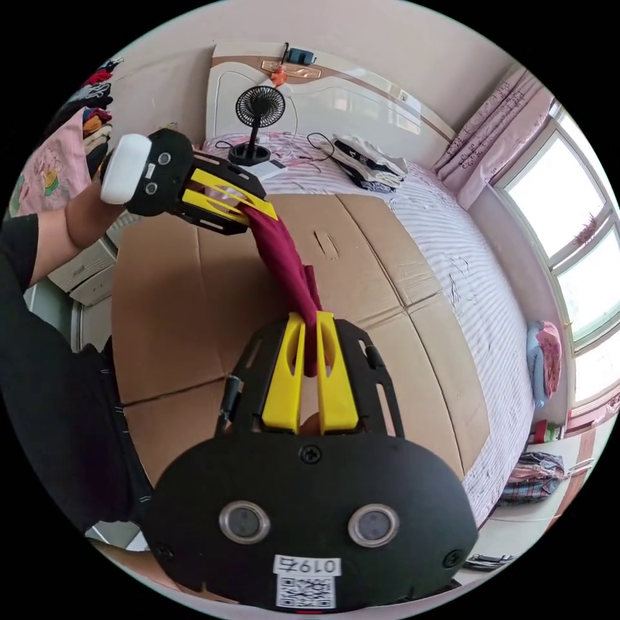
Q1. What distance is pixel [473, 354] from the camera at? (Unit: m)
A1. Pixel [473, 354] sits about 0.62 metres away.

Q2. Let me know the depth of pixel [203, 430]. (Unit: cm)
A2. 29 centimetres or so.

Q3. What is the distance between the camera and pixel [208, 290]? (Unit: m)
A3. I'd say 0.40 metres.

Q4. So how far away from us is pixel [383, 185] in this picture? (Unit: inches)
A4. Depth: 31 inches.

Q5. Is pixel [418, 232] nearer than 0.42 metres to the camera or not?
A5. no

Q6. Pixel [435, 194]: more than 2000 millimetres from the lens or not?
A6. no

